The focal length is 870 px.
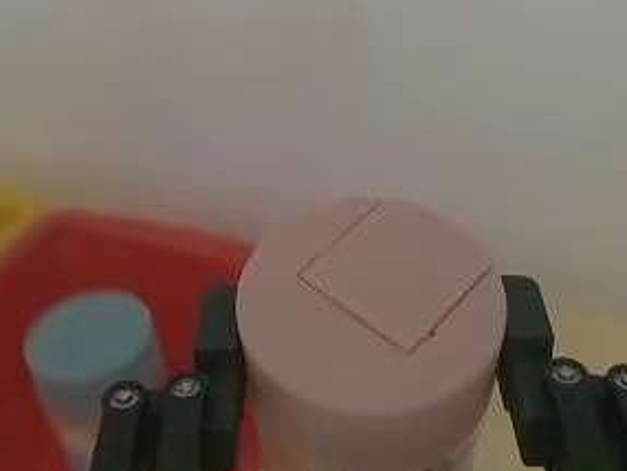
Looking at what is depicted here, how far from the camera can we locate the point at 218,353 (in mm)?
154

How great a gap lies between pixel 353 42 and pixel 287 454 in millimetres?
233

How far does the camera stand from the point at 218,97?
0.409 meters

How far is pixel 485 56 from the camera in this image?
335mm

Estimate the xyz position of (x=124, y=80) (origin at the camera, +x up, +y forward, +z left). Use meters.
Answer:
(0.078, 0.429, 0.094)

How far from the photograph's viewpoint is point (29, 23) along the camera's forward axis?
43.3 cm

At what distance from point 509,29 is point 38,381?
0.731 ft

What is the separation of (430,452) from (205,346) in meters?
0.043

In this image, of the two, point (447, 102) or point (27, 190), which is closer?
point (447, 102)

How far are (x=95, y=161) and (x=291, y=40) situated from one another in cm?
15.2

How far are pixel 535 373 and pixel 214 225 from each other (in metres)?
0.321

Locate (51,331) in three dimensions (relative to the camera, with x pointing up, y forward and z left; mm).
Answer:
(-37, 346, 102)

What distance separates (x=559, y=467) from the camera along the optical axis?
0.142m

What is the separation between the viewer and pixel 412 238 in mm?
158

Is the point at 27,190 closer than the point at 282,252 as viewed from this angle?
No

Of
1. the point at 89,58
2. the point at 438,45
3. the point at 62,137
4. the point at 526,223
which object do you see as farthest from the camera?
the point at 62,137

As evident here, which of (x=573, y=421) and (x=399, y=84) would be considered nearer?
(x=573, y=421)

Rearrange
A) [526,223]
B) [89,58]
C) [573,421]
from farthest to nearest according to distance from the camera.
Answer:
[89,58] → [526,223] → [573,421]

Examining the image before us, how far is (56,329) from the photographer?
347 mm

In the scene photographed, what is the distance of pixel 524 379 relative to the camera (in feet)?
0.495

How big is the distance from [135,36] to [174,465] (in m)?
0.307

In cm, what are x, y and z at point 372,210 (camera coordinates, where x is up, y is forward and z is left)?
(0.5, 16.3, -1.1)

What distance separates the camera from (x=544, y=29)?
31.7 cm
